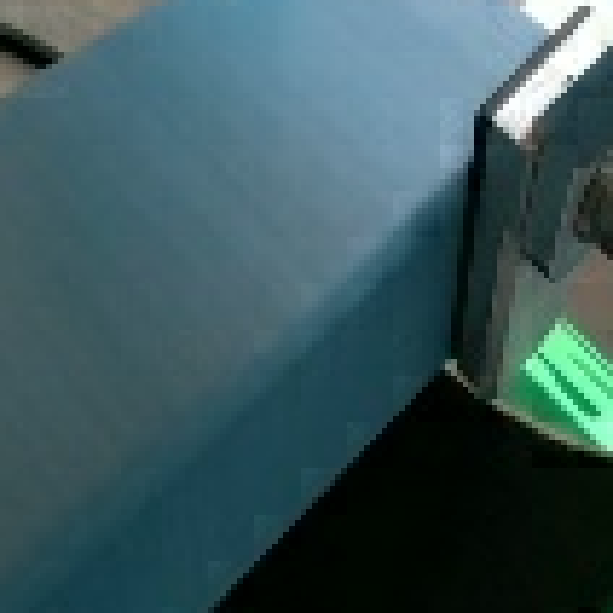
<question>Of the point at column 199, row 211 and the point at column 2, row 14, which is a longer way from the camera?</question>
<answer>The point at column 2, row 14, it's more distant.</answer>
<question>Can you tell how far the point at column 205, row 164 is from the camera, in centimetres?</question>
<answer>I'd say 11.1 cm.</answer>
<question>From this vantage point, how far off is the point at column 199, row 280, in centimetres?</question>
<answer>10.2 cm, roughly.</answer>
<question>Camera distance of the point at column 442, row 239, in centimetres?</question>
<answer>11.4 cm, roughly.</answer>
